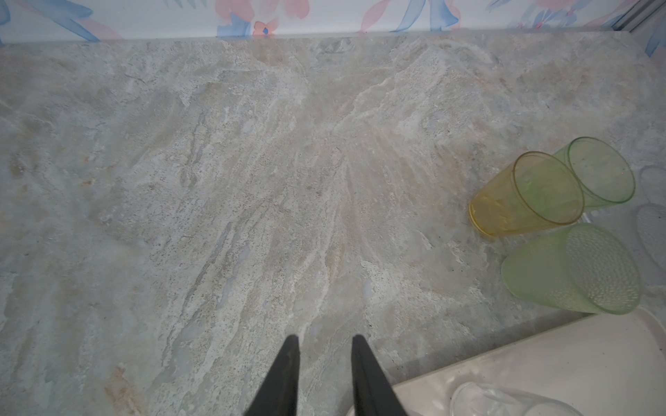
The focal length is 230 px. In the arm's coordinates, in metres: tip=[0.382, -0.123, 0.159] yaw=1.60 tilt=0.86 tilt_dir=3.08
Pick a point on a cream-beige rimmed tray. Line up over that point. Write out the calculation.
Cream-beige rimmed tray: at (595, 363)
Where the gripper would land: (310, 328)
Error right in the picture ≈ 0.309 m
Error up in the picture ≈ -0.035 m
Picture right, in the arm's axes = (cos(yaw), sin(yaw)) = (cos(1.60), sin(1.60)) = (-0.029, 1.000)
Picture up, in the arm's axes = (-sin(yaw), cos(yaw)) = (-1.000, -0.029)
Move = error right × picture right + error up × picture up = 0.309 × (-0.029, 1.000) + (-0.035) × (-1.000, -0.029) = (0.026, 0.310) m
New position = tip + move = (0.382, -0.123) + (0.026, 0.310) = (0.408, 0.187) m
Distance to move = √(0.026² + 0.310²) = 0.311 m
Already lined up (within 0.02 m)? 0.311 ≥ 0.02, so no
